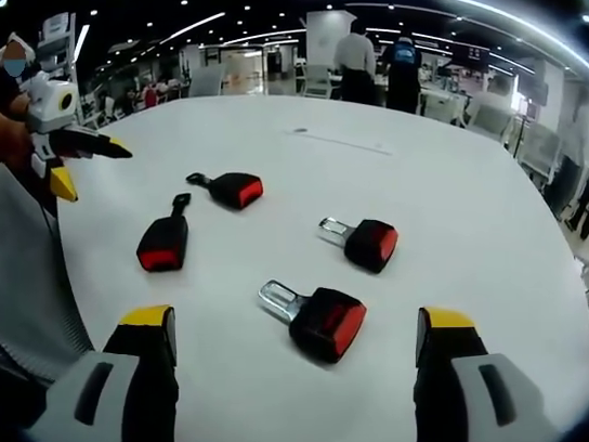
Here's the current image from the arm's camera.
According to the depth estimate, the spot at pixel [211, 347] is 166 mm from the camera.
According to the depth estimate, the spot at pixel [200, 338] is 171 mm from the camera.
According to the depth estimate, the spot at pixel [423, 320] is 89 mm from the camera.
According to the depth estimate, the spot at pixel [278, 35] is 4771 mm from the camera.
